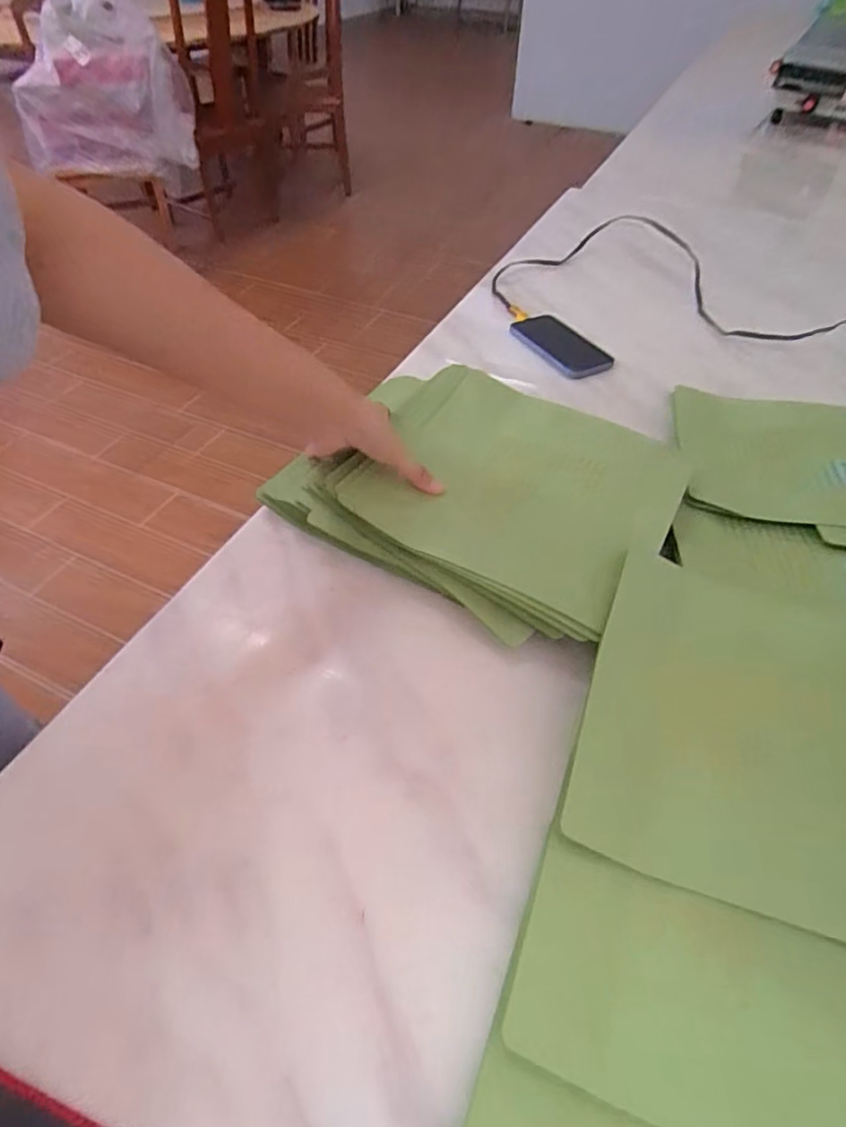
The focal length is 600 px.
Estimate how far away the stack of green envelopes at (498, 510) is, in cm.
55.3
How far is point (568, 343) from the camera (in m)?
0.787
